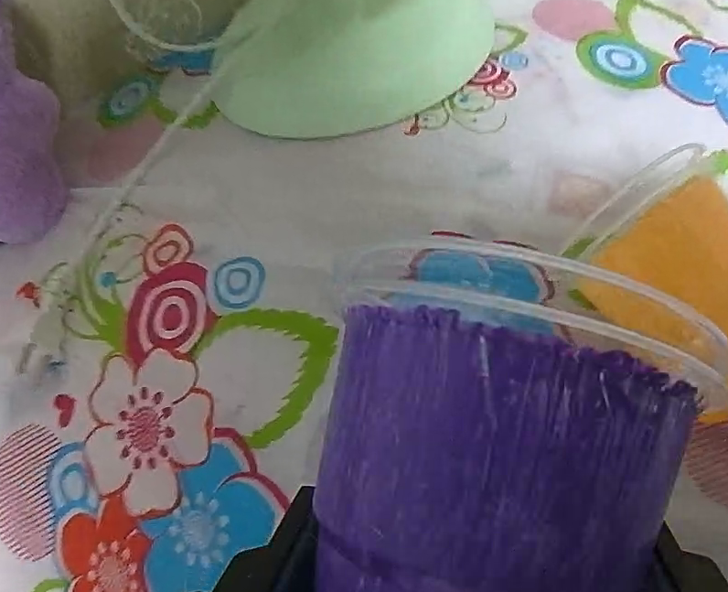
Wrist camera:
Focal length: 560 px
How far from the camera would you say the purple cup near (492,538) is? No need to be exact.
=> About 7 cm.
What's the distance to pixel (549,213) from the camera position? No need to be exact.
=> It's 24 cm away.
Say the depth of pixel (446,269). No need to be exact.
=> Roughly 23 cm.
